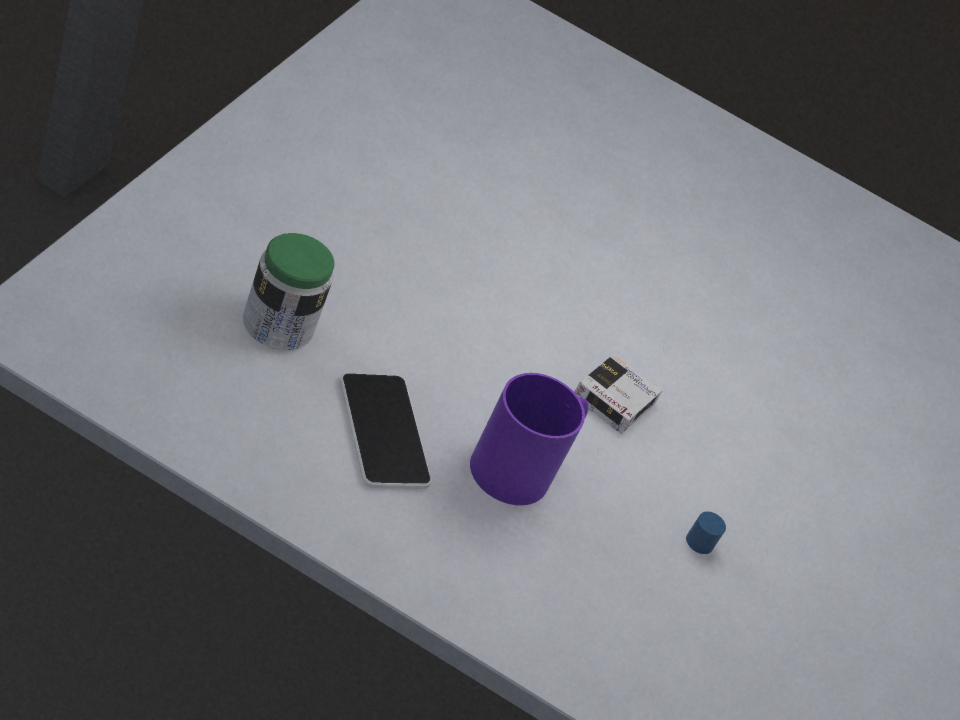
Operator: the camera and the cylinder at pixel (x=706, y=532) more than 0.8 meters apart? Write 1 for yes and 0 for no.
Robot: 1
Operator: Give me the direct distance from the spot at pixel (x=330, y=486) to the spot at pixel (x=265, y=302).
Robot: Around 0.21 meters, point to point.
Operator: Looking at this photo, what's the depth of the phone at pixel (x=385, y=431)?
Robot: It's roughly 1.76 meters from the lens.
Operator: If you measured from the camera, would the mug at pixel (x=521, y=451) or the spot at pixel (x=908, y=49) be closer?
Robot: The mug at pixel (x=521, y=451), I think.
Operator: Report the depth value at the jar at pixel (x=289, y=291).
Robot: Roughly 1.74 meters.
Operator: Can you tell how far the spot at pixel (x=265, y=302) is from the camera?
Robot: Looks like 1.76 meters.
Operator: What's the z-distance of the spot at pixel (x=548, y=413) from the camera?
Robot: That's 1.78 meters.
